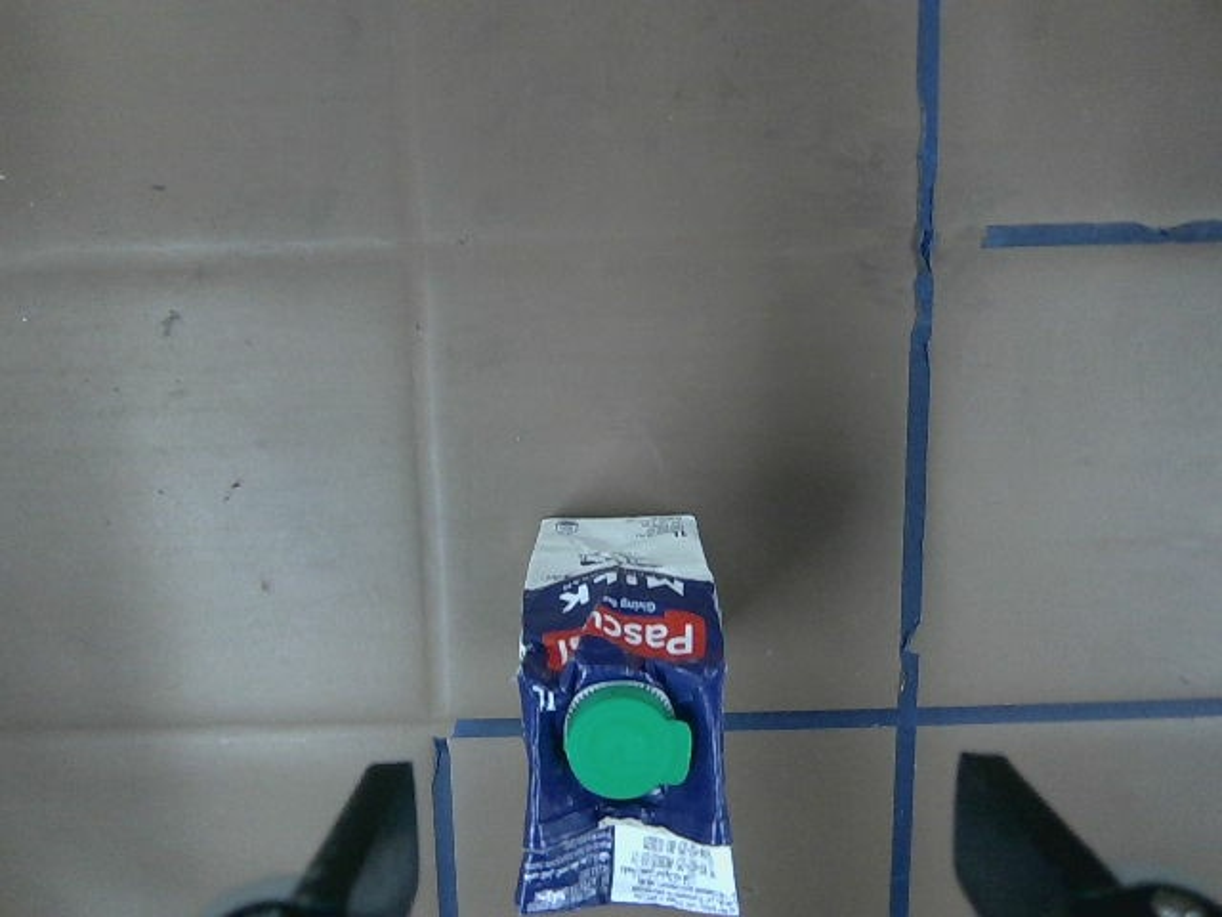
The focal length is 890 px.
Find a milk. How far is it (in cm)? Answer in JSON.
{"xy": [621, 747], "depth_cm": 24.5}
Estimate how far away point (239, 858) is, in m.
0.46
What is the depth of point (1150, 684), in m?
0.44
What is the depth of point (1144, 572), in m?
0.43
